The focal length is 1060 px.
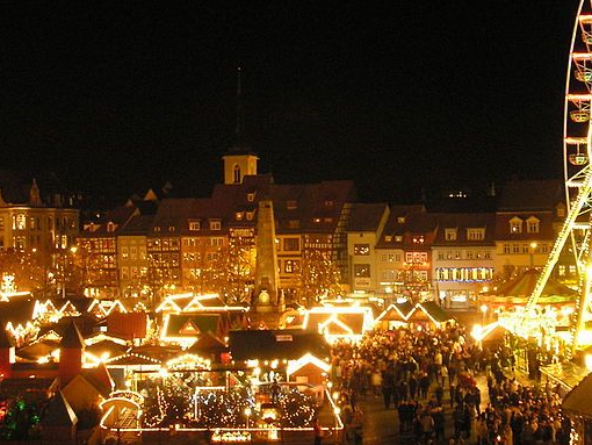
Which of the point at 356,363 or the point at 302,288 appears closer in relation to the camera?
the point at 356,363

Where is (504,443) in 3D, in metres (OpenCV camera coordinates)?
(4.14, 4.38, 20.98)

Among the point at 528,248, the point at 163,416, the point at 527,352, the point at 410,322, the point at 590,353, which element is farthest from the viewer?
the point at 528,248

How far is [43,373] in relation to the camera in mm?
28389

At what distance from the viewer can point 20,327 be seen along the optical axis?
4265 cm

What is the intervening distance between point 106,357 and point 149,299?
124ft

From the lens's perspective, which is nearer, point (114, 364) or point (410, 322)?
point (114, 364)

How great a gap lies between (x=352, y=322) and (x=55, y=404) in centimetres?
1913

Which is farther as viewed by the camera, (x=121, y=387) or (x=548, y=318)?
(x=548, y=318)

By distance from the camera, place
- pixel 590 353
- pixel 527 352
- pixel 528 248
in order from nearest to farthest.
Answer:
pixel 590 353 < pixel 527 352 < pixel 528 248

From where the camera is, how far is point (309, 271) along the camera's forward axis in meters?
70.0

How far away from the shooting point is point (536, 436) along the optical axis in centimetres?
2115

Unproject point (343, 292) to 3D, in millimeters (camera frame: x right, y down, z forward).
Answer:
(3014, 4461, 67667)

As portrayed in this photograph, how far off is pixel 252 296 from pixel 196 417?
2340 cm

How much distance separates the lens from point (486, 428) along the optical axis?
22171 millimetres

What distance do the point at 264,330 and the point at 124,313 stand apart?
43.6 feet

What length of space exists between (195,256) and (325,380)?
51493mm

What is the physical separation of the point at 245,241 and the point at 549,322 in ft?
138

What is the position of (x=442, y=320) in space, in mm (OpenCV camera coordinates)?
(5886, 3908, 42271)

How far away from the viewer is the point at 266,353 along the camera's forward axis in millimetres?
27841

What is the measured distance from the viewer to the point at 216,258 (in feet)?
256

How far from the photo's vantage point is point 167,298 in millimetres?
48775

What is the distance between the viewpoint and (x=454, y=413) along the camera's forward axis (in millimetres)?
24650
